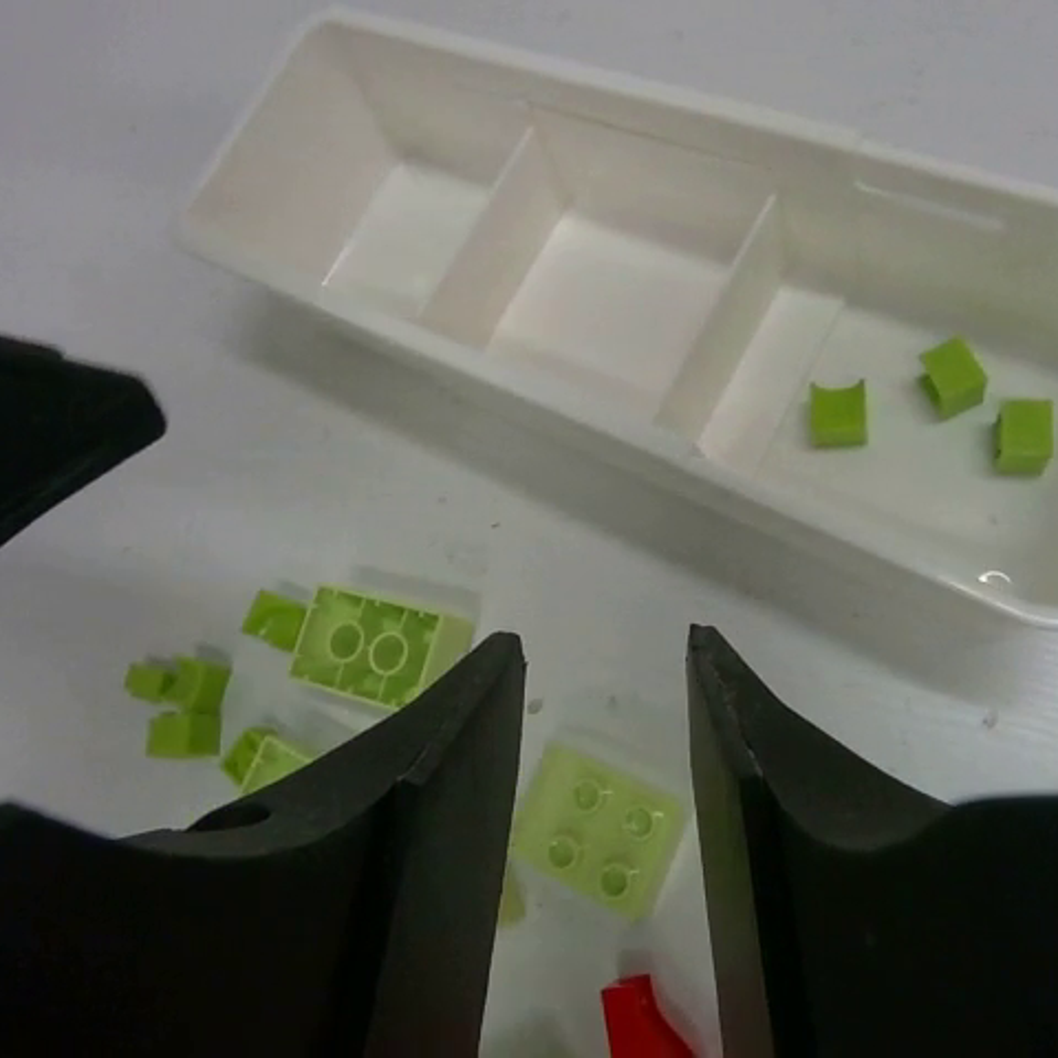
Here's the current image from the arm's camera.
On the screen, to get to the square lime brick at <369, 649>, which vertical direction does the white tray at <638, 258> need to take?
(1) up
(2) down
2
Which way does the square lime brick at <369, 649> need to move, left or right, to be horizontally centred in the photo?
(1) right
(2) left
1
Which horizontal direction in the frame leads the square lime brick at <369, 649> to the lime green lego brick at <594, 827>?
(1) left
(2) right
2
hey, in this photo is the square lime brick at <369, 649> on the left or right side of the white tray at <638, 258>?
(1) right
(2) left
2
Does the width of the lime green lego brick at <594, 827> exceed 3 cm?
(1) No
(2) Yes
2
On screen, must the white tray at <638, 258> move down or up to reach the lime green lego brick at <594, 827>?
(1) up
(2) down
2
